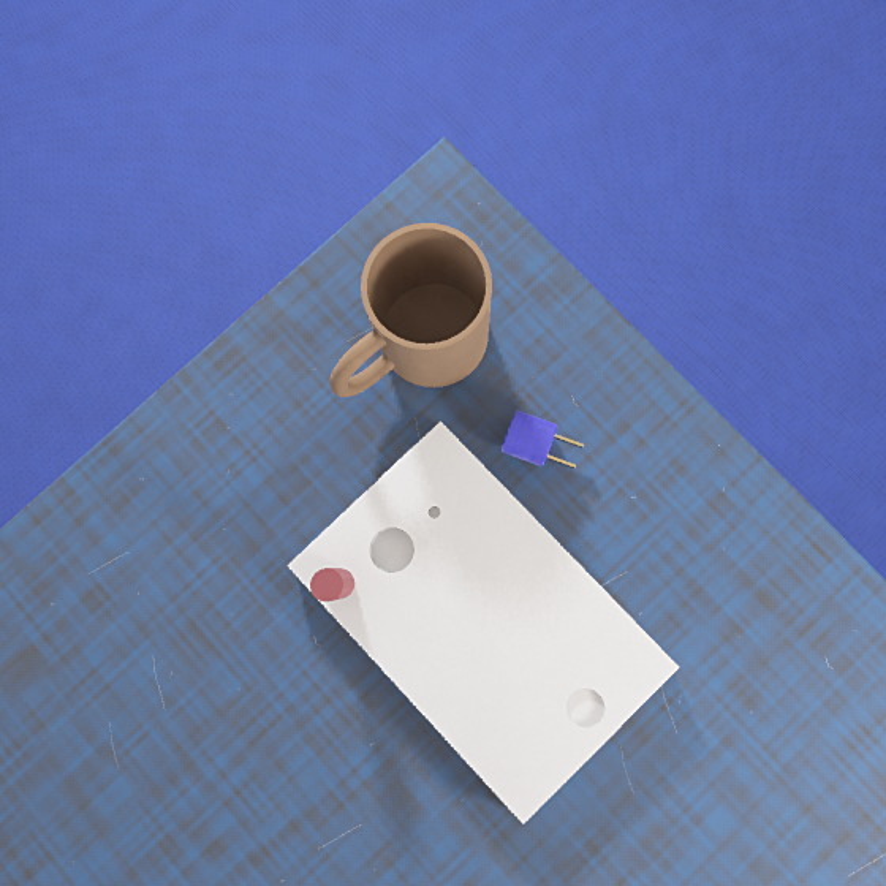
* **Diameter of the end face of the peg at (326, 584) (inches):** 0.7 in
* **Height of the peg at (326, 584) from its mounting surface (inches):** 1.8 in
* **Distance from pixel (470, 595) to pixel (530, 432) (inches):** 3.8 in
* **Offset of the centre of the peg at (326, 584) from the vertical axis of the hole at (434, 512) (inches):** 2.6 in
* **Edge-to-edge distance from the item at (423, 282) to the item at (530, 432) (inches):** 1.5 in
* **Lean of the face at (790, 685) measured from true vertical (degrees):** 90°
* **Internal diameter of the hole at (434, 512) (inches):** 0.3 in
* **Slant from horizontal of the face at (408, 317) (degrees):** 0°
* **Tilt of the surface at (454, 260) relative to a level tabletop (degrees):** 90°
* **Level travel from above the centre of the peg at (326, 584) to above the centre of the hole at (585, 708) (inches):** 5.9 in
